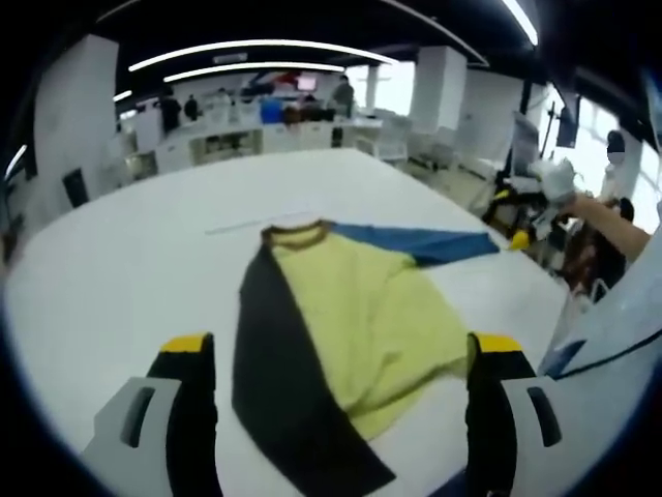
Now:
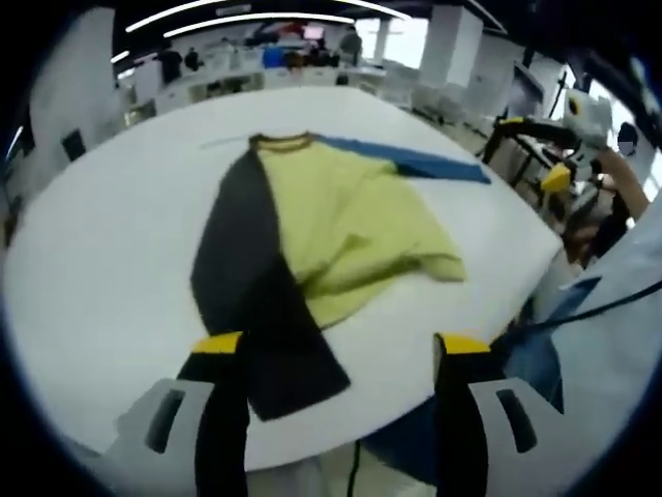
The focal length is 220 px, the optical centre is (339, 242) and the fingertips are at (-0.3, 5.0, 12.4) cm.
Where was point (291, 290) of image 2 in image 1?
[336, 416]
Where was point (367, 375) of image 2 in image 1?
[411, 468]
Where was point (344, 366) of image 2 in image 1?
[388, 464]
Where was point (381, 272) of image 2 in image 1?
[416, 383]
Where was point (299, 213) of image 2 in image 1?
[329, 329]
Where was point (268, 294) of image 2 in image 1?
[317, 422]
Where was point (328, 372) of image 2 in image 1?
[374, 472]
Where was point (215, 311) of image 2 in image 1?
[264, 432]
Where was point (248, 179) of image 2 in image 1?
[269, 288]
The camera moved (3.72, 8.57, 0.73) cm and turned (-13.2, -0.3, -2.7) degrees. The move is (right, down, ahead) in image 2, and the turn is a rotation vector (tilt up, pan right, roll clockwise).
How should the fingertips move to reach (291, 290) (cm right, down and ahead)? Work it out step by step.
Match in image 1: (336, 416)
Lens distortion: too large to triangulate
Depth by eye ≈ 18.5 cm
Right of the camera ≈ -4.2 cm
Down from the camera ≈ 4.1 cm
From the fingertips = (right, down, depth) - fingertips = (-4.2, 4.1, 18.5) - (-0.3, 5.0, 12.4) = (-3.9, -0.9, 6.1) cm
Between the fingers? no
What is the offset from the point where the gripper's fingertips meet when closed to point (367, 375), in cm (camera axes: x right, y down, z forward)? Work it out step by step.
Match in image 1: (411, 468)
Lens distortion: too large to triangulate
Depth by eye ≈ 17.0 cm
Right of the camera ≈ 2.6 cm
Down from the camera ≈ 11.9 cm
From the fingertips = (right, down, depth) - fingertips = (2.6, 11.9, 17.0) - (-0.3, 5.0, 12.4) = (2.9, 6.9, 4.6) cm
Between the fingers? no
